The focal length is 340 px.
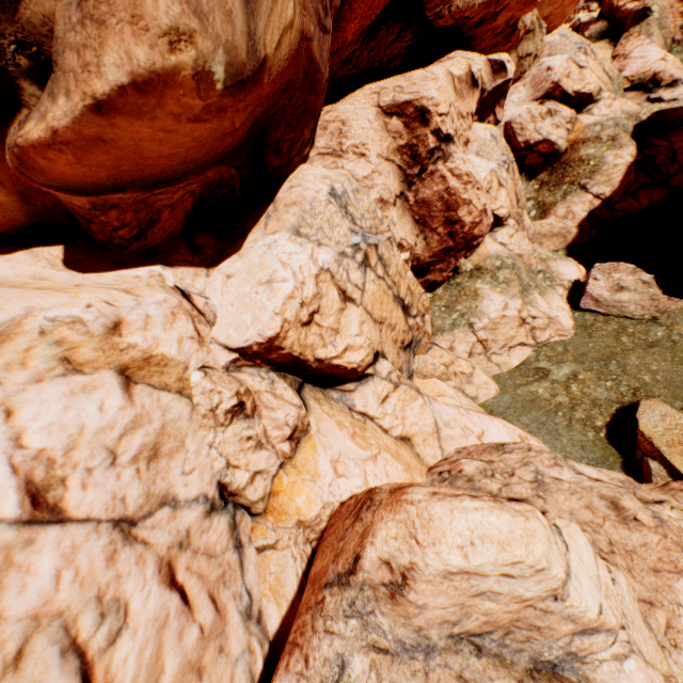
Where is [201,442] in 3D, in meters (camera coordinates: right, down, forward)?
(-2.94, 2.11, 7.16)

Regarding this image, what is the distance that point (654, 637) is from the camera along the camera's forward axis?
618cm

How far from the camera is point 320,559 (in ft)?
21.4

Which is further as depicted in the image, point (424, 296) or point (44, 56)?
point (424, 296)

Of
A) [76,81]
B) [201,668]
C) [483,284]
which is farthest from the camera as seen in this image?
[483,284]

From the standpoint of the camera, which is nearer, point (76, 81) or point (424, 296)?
point (76, 81)

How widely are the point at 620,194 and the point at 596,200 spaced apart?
1.16m

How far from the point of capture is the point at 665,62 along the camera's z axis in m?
23.1

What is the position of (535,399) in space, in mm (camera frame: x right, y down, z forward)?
(7249, 2177, 12781)

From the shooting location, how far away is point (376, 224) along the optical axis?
1089 centimetres

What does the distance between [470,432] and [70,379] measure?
9628 mm

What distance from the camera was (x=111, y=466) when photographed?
536 centimetres

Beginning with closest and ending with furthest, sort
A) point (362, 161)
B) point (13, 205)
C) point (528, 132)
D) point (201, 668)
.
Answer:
point (201, 668)
point (13, 205)
point (362, 161)
point (528, 132)

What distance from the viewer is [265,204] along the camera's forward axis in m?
10.2

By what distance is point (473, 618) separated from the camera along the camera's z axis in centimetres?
482

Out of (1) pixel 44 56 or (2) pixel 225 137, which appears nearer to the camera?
(1) pixel 44 56

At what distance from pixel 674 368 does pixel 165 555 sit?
1553cm

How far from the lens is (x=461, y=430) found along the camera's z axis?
33.3 feet

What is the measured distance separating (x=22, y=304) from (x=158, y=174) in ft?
11.4

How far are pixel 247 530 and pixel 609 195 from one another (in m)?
24.4

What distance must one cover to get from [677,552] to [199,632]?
30.5ft

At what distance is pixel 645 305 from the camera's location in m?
13.7

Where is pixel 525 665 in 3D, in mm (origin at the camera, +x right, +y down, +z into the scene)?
(2603, 4579, 4828)
